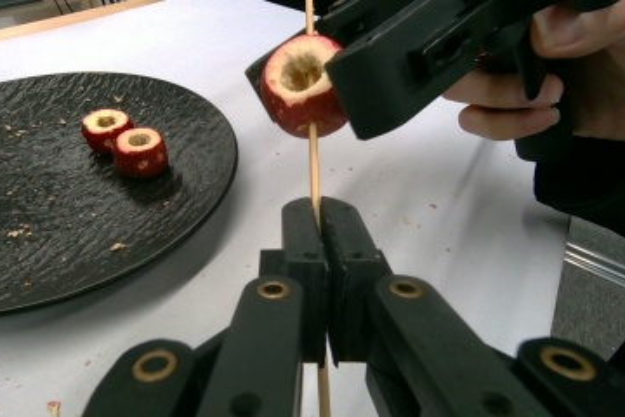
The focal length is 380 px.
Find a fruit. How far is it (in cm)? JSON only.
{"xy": [297, 91], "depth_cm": 10.8}
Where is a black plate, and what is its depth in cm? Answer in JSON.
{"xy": [23, 212], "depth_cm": 19.4}
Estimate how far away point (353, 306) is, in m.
0.078
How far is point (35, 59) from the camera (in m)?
0.346
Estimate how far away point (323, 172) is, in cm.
25.1
